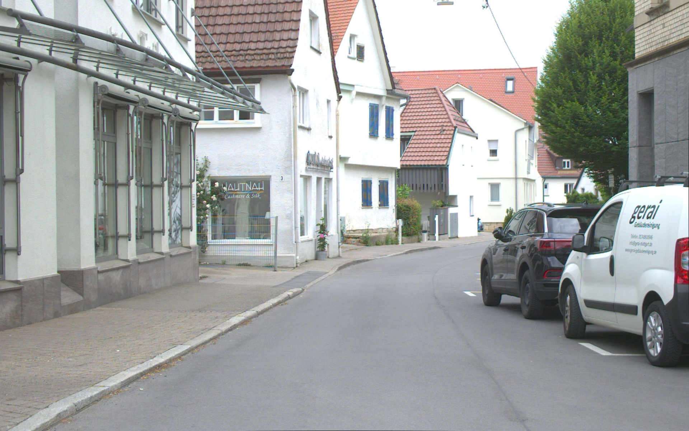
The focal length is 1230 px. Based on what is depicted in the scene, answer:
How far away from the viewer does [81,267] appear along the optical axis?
55.3 feet

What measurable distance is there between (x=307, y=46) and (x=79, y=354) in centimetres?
2061

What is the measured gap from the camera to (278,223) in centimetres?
3601

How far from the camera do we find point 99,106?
17.5 metres

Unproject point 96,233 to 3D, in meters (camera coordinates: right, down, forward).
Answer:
(-3.43, 0.32, 17.17)

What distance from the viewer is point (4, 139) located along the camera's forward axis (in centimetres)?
1445

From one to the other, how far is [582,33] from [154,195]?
91.5 ft

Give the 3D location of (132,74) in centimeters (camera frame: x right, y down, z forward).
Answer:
(-294, -191, 1727)

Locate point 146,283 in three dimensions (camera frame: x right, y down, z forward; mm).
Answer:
(-3149, 1152, 19826)

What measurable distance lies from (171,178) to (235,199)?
31.5 feet

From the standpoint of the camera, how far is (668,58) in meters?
21.2

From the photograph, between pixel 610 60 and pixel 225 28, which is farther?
pixel 610 60

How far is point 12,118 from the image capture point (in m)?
14.5

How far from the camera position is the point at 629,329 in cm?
1237

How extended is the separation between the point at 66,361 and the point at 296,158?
19.4 m

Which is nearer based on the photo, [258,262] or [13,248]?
[13,248]

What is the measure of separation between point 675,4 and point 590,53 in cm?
2416

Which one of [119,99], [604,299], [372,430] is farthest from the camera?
[119,99]

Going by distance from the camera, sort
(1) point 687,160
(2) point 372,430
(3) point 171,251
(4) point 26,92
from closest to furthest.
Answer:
1. (2) point 372,430
2. (4) point 26,92
3. (1) point 687,160
4. (3) point 171,251

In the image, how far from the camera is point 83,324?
602 inches

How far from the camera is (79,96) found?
16830mm

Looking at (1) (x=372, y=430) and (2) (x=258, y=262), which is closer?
(1) (x=372, y=430)

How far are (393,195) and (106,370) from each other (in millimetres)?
39541
